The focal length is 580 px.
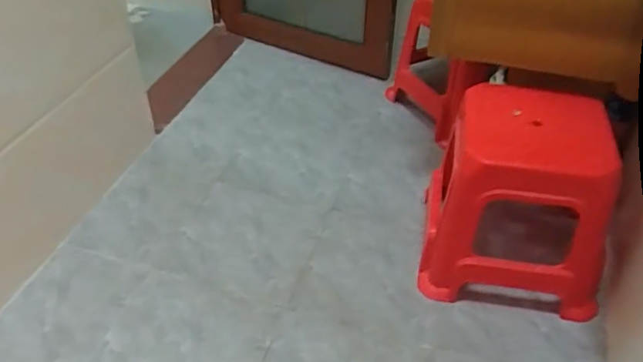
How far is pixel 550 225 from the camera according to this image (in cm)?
128.1

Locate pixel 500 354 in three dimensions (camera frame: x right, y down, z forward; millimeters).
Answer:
(333, 323, 1070)

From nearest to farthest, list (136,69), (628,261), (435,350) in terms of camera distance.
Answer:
(435,350) < (628,261) < (136,69)

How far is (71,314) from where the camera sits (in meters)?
1.14

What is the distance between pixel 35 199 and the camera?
3.759 feet

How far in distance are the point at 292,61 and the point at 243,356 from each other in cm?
100.8

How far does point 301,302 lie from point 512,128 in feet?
1.74

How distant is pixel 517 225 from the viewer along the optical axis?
1.31 m

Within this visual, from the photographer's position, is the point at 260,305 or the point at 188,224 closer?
the point at 260,305

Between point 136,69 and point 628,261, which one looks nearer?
point 628,261

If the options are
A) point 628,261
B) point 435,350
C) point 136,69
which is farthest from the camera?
point 136,69

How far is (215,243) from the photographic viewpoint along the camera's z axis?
4.134 ft

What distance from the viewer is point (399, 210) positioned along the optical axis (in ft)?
4.44

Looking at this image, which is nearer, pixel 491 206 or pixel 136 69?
pixel 491 206

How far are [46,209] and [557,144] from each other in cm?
98.7

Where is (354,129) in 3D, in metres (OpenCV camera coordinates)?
(0.093, -0.148, 1.639)

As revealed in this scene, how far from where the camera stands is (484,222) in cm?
132.8

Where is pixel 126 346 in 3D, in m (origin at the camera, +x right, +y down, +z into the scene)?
(-0.369, 0.314, 1.091)

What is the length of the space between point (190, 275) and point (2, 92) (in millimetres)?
501

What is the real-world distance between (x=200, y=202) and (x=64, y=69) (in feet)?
1.34

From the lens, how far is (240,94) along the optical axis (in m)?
1.66

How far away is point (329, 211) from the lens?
1.36 metres

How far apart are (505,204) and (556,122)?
302 mm
